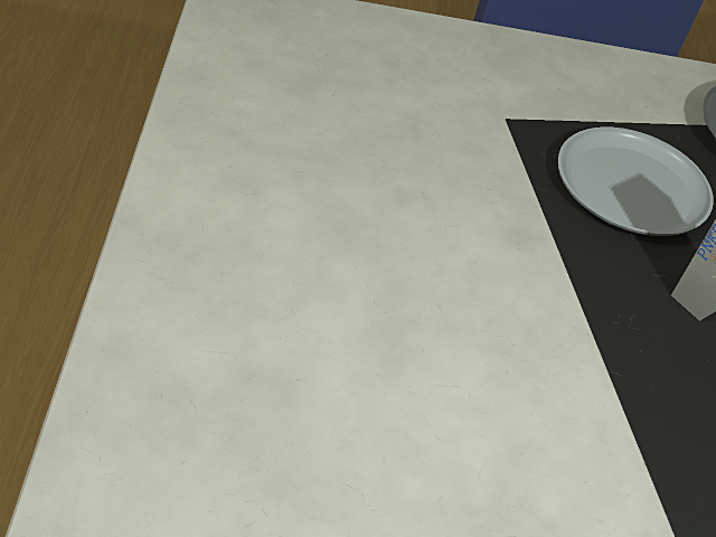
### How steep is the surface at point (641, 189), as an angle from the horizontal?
0°

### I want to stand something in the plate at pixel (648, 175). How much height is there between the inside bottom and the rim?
1 cm

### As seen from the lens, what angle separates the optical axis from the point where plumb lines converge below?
44°

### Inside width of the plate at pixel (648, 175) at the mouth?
14 cm

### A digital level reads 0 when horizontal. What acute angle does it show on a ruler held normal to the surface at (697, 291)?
0°

